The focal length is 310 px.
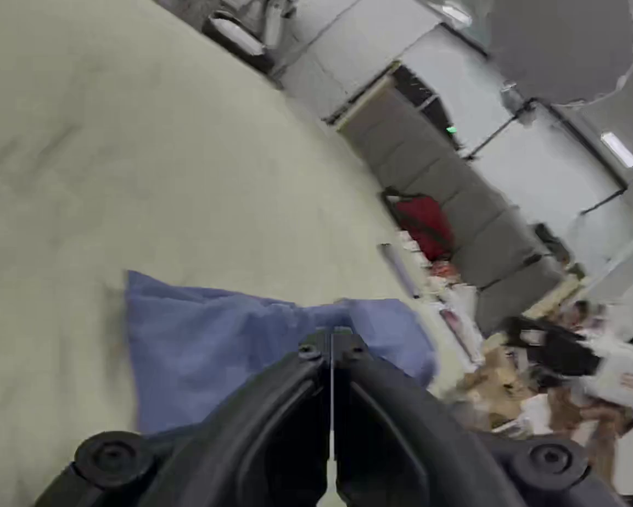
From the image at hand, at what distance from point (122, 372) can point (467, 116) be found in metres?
7.587

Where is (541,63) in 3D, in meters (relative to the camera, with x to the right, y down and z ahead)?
(1.092, -0.866, 1.038)

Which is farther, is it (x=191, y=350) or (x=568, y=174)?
(x=568, y=174)

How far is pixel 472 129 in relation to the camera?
605.4 cm

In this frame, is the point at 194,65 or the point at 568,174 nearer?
the point at 194,65

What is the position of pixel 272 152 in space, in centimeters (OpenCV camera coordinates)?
(-9.5, -20.8, 62.2)

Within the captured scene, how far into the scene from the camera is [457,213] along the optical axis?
1.045 metres

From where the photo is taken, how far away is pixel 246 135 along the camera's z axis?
0.569 meters

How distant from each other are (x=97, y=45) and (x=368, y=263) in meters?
0.636

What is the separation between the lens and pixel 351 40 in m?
2.708

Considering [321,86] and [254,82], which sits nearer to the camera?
[254,82]

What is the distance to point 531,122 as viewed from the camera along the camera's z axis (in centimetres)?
554.0

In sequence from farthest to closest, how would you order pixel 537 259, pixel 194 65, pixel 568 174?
pixel 568 174, pixel 537 259, pixel 194 65

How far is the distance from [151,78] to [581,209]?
766.3 centimetres

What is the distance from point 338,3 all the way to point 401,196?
3.156 m

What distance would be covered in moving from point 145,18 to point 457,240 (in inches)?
45.87

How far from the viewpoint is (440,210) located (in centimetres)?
103.5

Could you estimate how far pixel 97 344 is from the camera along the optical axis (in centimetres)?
17.0

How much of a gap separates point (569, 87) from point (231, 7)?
497.0 cm

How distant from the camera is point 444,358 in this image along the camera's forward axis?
62.9 centimetres

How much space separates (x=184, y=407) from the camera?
19.0 cm

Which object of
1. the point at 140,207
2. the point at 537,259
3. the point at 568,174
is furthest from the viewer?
the point at 568,174

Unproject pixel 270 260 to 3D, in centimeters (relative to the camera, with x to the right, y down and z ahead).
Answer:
(-5.7, 1.0, 38.9)
